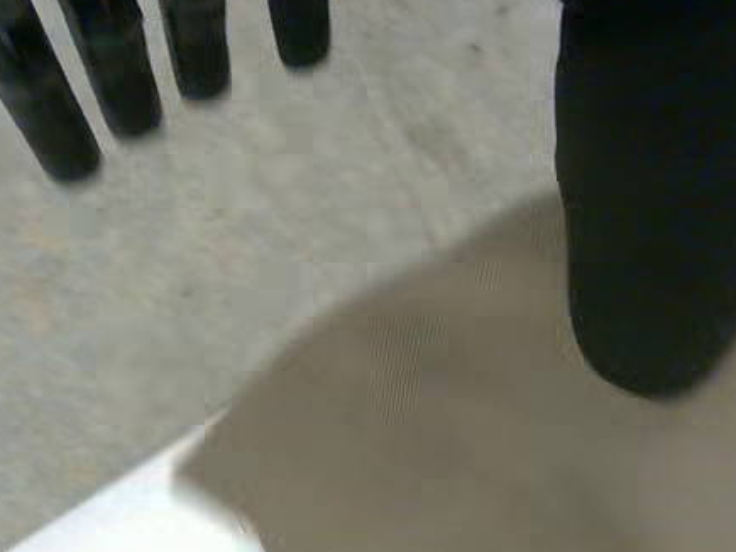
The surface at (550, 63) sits 58.9 centimeters from the camera.
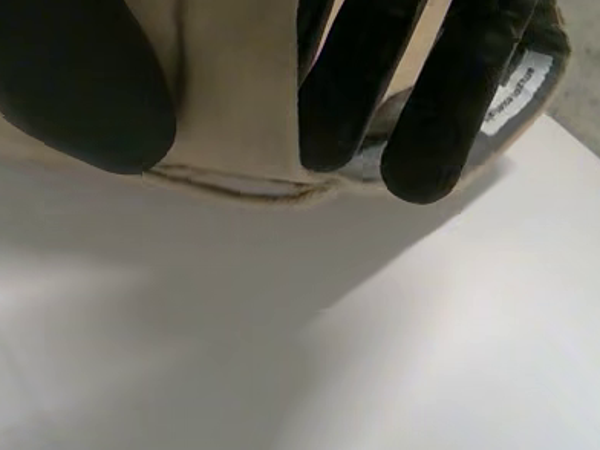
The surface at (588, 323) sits 36.9 centimeters from the camera.
